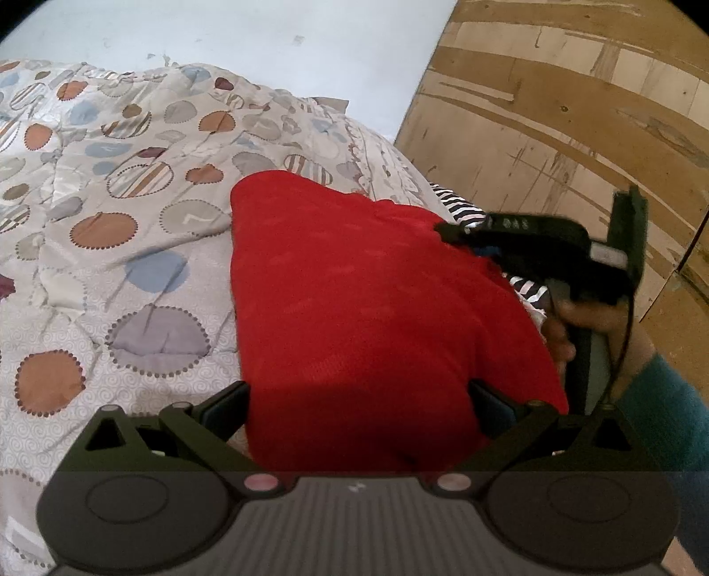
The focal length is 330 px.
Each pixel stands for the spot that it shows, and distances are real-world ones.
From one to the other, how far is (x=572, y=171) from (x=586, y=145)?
0.09 m

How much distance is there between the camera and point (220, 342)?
19.3cm

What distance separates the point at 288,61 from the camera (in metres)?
1.08

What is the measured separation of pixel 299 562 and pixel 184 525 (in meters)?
0.02

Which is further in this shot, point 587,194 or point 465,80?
point 465,80

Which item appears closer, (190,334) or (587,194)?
(190,334)

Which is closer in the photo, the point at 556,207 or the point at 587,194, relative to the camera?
the point at 587,194

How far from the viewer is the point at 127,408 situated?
0.14 metres

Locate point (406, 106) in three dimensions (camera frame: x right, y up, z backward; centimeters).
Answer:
(22.9, 98.0, -137.6)

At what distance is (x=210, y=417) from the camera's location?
0.10 m

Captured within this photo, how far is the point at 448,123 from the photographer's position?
114.5 centimetres

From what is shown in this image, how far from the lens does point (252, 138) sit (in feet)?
1.44

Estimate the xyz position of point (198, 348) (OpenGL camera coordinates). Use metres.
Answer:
(-0.097, -0.024, -0.182)

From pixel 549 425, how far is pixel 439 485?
0.146 feet

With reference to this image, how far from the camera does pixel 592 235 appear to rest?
66.0cm

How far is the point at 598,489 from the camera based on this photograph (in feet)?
0.15

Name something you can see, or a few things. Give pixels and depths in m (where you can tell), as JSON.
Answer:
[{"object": "black-and-white striped cloth", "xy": [461, 208], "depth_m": 0.722}, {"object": "patterned quilt", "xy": [111, 221], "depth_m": 0.223}, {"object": "teal sleeve", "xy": [665, 420]}, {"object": "white wall", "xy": [221, 31]}, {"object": "red knitted garment", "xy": [354, 288]}, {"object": "wooden panel", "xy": [553, 110], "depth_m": 0.720}]

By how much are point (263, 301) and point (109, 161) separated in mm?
328
